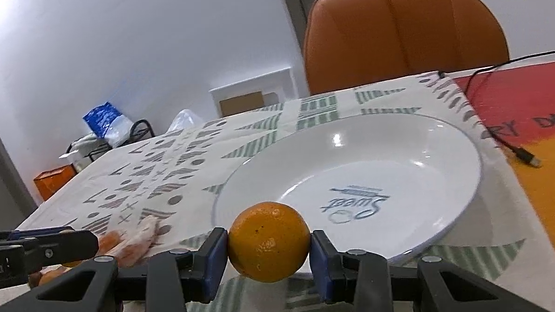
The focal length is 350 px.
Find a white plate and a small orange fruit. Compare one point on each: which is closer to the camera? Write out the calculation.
White plate: pixel (386, 182), depth ≈ 28.2 cm
Small orange fruit: pixel (269, 237), depth ≈ 12.3 cm
Compare the depths: 12.3 < 28.2
Answer: small orange fruit
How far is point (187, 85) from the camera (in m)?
1.899
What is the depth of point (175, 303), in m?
0.067
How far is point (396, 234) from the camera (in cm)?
22.5
